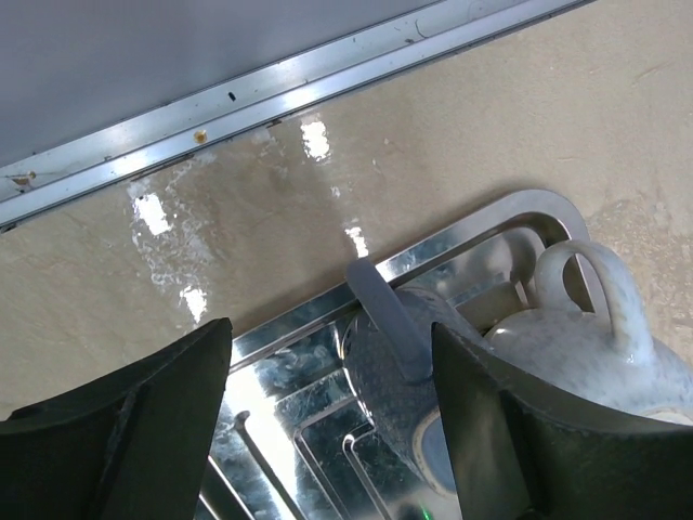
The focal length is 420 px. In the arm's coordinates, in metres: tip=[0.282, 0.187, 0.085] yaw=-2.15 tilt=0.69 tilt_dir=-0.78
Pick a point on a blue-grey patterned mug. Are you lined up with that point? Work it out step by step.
Blue-grey patterned mug: pixel (607, 360)
Spot straight below the gripper: (311, 286)
Gap right in the picture ≈ 0.114 m
Gap up in the picture ≈ -0.017 m
Picture right, in the arm's axes = (cos(yaw), sin(yaw)) = (cos(-2.15), sin(-2.15)) = (-0.547, -0.837)
Picture up, in the arm's axes = (-sin(yaw), cos(yaw)) = (0.837, -0.547)
Move = gap right × picture right + gap up × picture up = 0.114 × (-0.547, -0.837) + (-0.017) × (0.837, -0.547) = (-0.077, -0.086) m
Target = tip + move = (0.282, 0.187) + (-0.077, -0.086) = (0.205, 0.101) m
Length of the move = √((-0.077)² + (-0.086)²) = 0.115 m
Lined up (within 0.02 m)? 0.115 ≥ 0.02, so no
